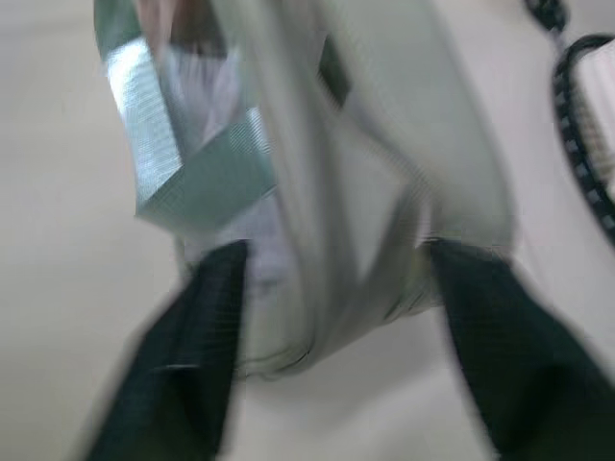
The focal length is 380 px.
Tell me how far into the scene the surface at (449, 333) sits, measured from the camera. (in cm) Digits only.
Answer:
8.8
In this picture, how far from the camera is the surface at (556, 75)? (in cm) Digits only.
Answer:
40.6
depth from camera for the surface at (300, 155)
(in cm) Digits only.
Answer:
9.3
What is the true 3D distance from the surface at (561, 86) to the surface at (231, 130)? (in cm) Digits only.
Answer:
43.3
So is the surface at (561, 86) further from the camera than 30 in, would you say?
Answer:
No.
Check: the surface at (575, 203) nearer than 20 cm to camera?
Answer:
No.
